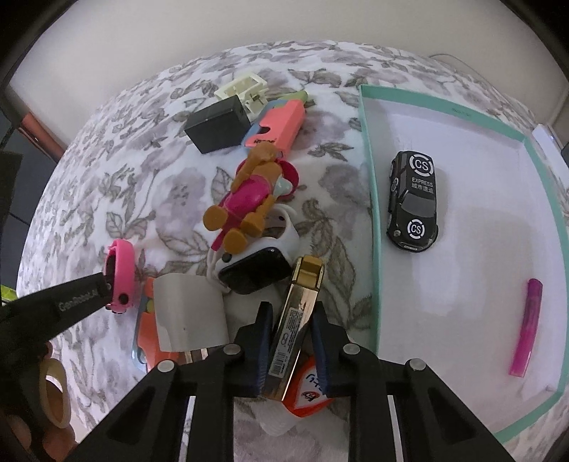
Q1. Should I tell a person facing the camera to turn to their right from the gold lighter to find the black toy car?
A1. No

Q2. If motion from the gold lighter's position to the black toy car's position continued one more equal step, would it end up to the left or right of the black toy car?
A2. Right

